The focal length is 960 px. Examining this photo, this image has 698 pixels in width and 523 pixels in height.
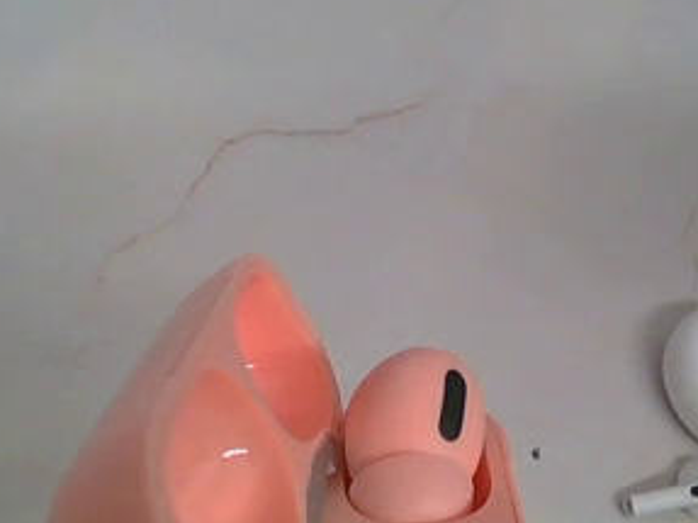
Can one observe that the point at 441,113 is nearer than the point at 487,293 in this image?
No

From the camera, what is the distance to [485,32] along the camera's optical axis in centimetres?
35.4

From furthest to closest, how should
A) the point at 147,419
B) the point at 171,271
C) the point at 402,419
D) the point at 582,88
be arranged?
the point at 582,88 → the point at 171,271 → the point at 402,419 → the point at 147,419

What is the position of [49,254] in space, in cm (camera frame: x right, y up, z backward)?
(-7.6, 0.2, -25.0)

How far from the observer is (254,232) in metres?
0.272

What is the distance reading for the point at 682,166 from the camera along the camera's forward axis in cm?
34.2

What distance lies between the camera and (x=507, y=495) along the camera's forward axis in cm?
9.2

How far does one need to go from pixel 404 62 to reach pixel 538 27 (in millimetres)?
66

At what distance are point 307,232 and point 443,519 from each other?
0.192 meters

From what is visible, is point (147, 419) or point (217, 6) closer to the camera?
point (147, 419)

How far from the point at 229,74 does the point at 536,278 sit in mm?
115

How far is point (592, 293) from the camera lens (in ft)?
0.961

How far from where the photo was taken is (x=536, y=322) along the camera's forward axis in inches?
11.03

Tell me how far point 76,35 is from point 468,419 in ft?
0.780

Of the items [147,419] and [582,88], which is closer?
[147,419]

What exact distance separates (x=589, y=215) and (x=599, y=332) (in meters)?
0.046

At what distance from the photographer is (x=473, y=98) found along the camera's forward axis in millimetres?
331

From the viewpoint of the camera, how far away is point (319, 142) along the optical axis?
11.77 inches

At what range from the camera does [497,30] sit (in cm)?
35.8

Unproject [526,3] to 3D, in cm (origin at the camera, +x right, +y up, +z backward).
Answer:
(6.9, 10.0, -37.3)

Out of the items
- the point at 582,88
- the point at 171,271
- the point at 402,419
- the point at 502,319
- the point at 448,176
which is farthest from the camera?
the point at 582,88

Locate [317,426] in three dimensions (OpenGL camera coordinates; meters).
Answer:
(-0.003, -0.017, -0.099)

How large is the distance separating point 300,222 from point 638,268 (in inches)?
4.39
